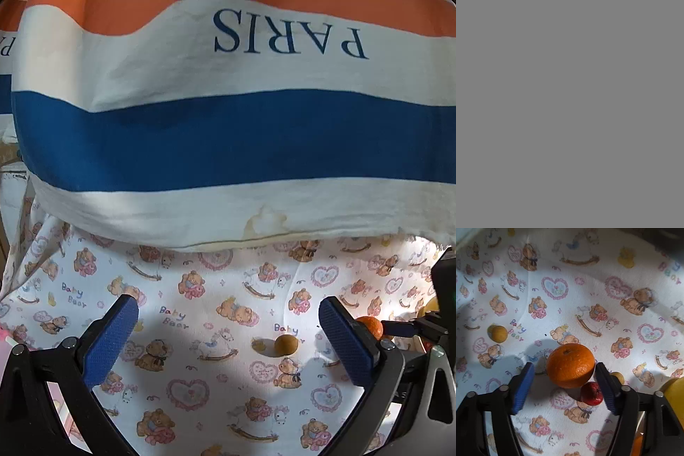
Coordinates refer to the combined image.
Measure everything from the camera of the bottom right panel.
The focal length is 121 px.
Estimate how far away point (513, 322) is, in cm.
17.0
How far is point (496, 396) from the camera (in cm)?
6.2
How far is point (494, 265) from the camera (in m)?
0.14
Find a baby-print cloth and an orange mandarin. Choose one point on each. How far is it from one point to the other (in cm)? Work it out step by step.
Baby-print cloth: pixel (584, 269), depth ≈ 10.5 cm
Orange mandarin: pixel (570, 365), depth ≈ 10.4 cm
Difference in the image plane ≈ 9.1 cm
Depth difference = 10.5 - 10.4 = 0.1 cm
Total distance = √(difference in the image plane² + depth difference²) = √(9.1² + 0.1²) = 9.1 cm
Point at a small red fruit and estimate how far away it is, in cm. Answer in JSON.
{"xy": [591, 394], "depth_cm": 10.9}
